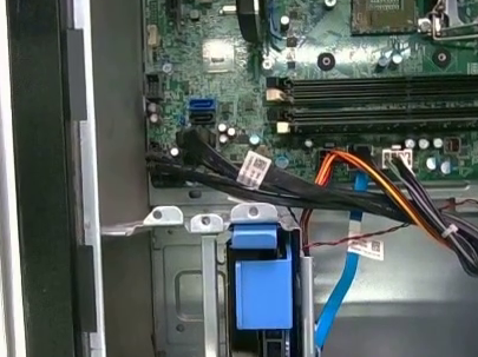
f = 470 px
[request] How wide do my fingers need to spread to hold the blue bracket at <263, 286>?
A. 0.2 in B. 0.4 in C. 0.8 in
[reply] C
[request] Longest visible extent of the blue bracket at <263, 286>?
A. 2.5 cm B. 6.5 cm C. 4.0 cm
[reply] C
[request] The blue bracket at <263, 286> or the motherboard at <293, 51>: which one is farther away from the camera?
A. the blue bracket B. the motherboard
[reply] B
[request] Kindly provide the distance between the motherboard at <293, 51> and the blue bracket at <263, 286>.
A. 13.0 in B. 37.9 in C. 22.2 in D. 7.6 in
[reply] D
